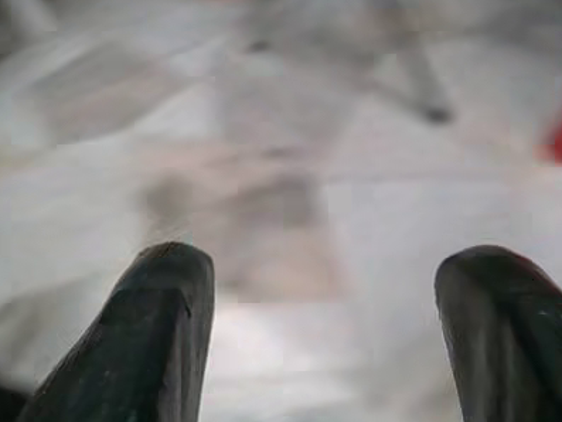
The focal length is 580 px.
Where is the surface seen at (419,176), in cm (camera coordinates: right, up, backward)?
(22.2, 5.5, -91.7)

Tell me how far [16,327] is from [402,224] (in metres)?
0.599

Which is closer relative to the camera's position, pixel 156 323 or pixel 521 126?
pixel 156 323

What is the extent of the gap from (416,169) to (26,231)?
2.082 ft

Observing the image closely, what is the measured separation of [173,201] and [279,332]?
27.6 cm

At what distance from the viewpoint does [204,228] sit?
89.8 cm

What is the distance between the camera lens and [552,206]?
2.908ft

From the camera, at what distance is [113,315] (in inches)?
2.72

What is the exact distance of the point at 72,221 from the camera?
0.916m

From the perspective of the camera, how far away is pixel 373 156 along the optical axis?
943 mm

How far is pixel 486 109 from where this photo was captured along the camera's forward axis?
97.6 cm

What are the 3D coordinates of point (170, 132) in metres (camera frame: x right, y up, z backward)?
(-0.192, 0.135, -0.998)

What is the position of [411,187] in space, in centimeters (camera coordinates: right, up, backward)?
(20.6, 3.6, -90.8)

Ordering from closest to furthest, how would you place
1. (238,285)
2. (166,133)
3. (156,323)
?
(156,323)
(238,285)
(166,133)

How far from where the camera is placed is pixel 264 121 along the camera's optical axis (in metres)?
0.997

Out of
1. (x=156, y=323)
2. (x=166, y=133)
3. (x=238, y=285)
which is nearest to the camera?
(x=156, y=323)

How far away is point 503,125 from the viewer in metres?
0.958

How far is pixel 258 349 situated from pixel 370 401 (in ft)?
0.565

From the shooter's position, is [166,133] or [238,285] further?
[166,133]

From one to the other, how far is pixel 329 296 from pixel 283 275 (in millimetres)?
75

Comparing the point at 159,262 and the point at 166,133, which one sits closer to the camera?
the point at 159,262

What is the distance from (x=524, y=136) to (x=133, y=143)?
0.658m

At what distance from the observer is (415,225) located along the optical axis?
877mm
